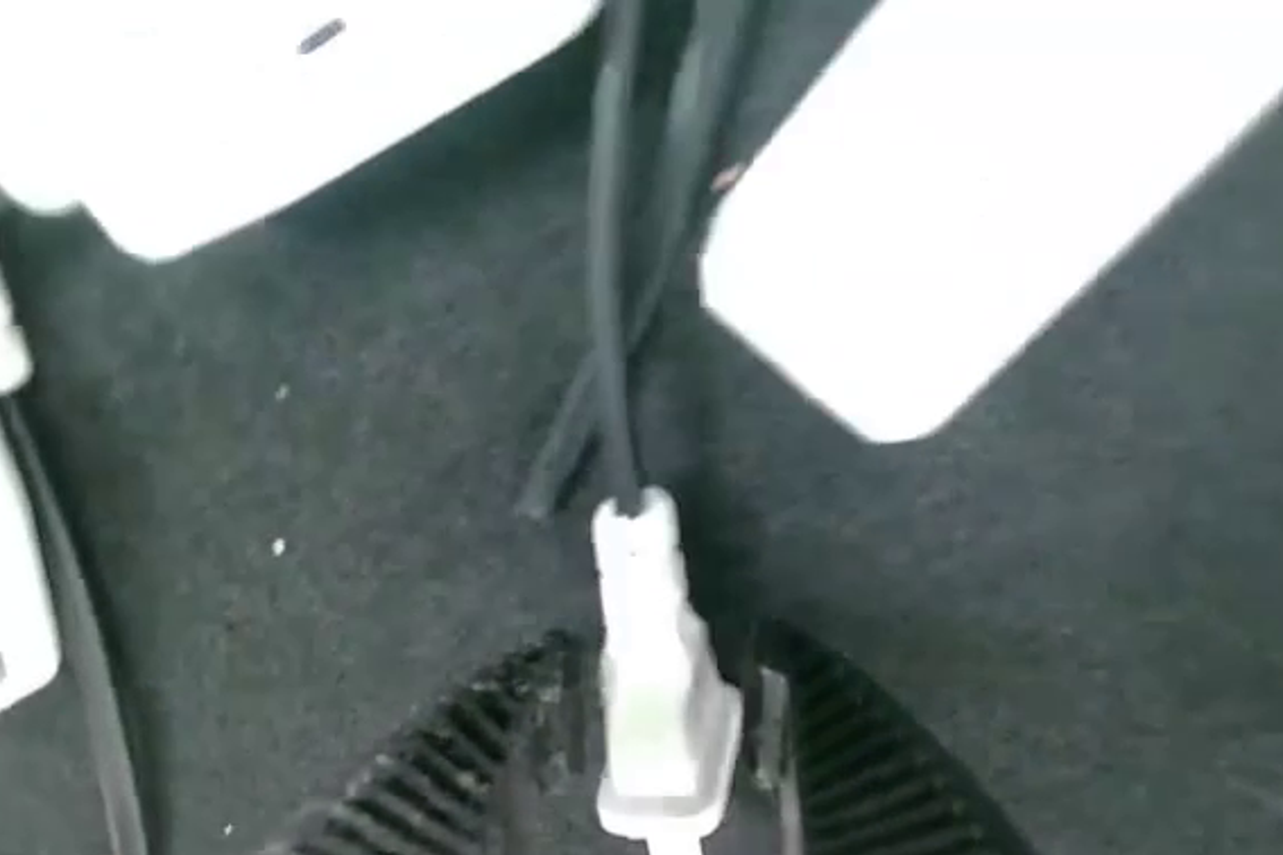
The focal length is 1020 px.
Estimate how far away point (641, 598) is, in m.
0.11
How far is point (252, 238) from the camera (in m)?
0.11
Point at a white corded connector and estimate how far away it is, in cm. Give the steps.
Position in the image: (670, 713)
Endpoints: (603, 691), (732, 688)
Size in the image = √((732 - 603)² + (691 - 688)²) = 129 px
Physical size ≈ 1.6 cm
Distance from the camera = focal length · physical size / size in the image = 1020 · 1.6 / 129 = 12.7 cm
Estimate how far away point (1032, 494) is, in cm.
11.0
